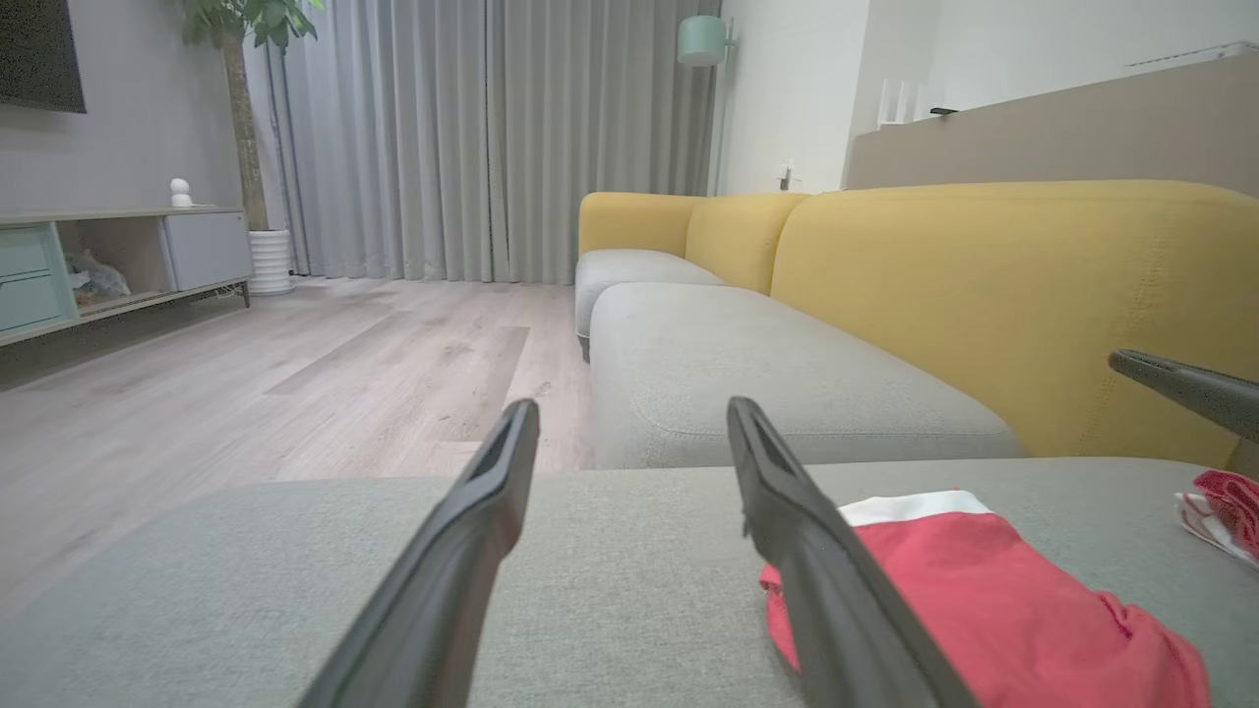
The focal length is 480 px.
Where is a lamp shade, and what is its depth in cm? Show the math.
Pixel: (701, 30)
Opposite edges: (678, 40), (726, 40)
Size in pixels = 726 − 678 = 48 px
Physical size ≈ 27.8 cm
Distance from the camera = focal length × physical size / size in pixels = 480 × 27.8 / 48 = 278.0 cm
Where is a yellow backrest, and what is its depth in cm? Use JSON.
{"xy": [1003, 281], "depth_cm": 74.1}
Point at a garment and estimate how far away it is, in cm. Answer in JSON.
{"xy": [1047, 645], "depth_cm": 20.0}
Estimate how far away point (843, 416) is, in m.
0.625
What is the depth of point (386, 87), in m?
3.073
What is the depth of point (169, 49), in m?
2.185
